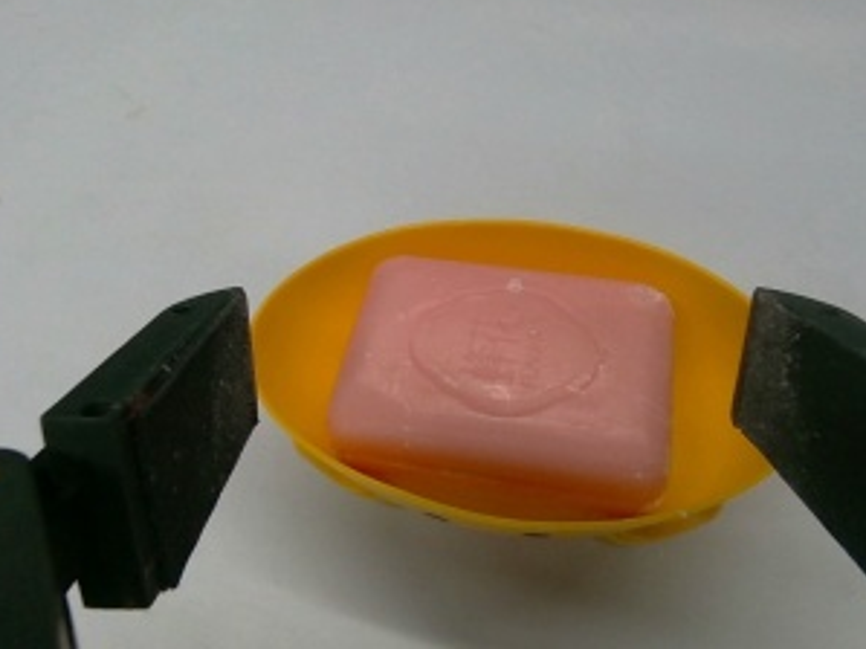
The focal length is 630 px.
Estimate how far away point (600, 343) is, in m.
0.144
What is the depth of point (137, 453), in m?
0.068
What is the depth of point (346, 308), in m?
0.168
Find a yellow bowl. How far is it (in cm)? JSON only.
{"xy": [308, 311], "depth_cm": 16.4}
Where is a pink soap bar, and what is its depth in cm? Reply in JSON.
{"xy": [499, 409], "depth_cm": 13.8}
